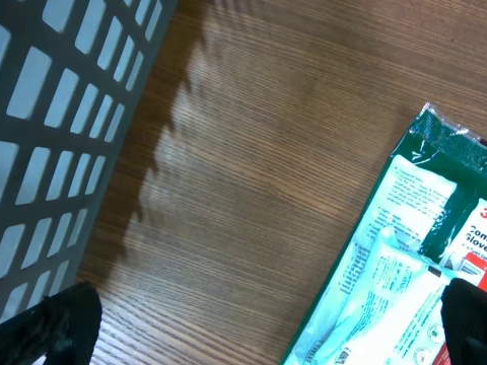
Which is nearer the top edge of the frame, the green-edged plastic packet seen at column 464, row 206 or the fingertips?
The green-edged plastic packet seen at column 464, row 206 is nearer the top of the frame than the fingertips.
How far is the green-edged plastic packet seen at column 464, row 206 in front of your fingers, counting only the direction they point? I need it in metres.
0.149 m.
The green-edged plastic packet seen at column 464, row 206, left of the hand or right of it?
The green-edged plastic packet seen at column 464, row 206? right.
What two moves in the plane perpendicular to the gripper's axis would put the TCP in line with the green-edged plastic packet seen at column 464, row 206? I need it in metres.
Move the gripper 0.149 m to the right and 0.055 m down.
